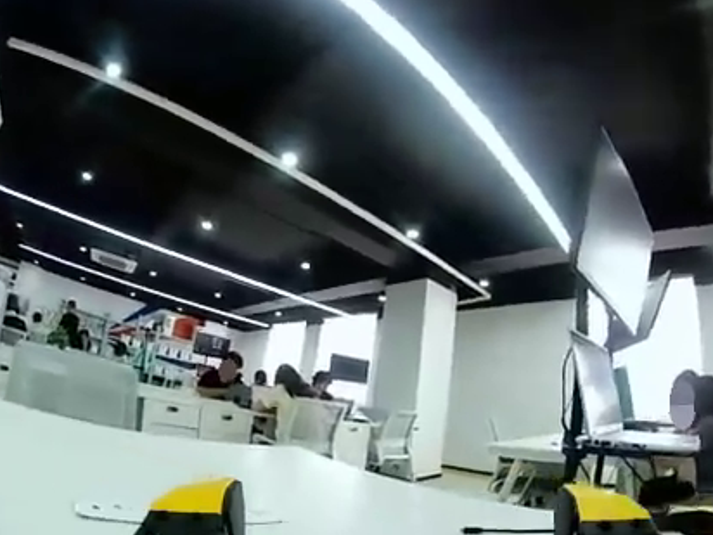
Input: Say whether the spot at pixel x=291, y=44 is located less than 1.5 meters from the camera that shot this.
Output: no
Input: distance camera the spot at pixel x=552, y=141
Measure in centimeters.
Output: approx. 239 centimeters
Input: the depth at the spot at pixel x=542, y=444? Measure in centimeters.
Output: approx. 193 centimeters
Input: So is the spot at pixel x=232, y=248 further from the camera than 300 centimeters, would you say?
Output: yes
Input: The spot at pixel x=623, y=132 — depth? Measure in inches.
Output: approx. 81 inches
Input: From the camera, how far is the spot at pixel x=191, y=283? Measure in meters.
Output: approx. 6.20 meters
